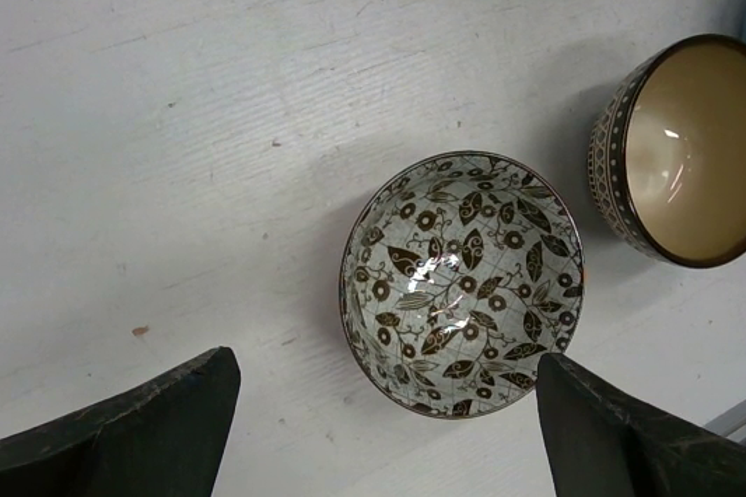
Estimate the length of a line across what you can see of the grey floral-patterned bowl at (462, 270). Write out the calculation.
Real size ≈ 11.6 cm
Edges: (461, 151), (461, 417)
Size in the image = 417 − 151 = 266 px
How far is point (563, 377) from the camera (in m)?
0.125
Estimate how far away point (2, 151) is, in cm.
22.2
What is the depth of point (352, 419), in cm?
28.9
